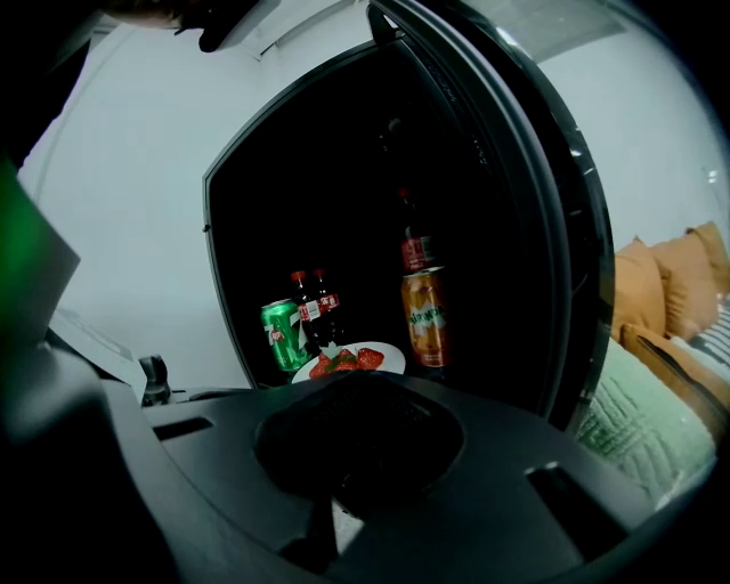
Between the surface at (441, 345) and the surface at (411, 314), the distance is 4.6 centimeters.
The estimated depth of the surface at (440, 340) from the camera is 16.7 centimeters.
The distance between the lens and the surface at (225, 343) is 45.2 centimeters.
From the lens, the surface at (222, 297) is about 21.0 centimeters away.
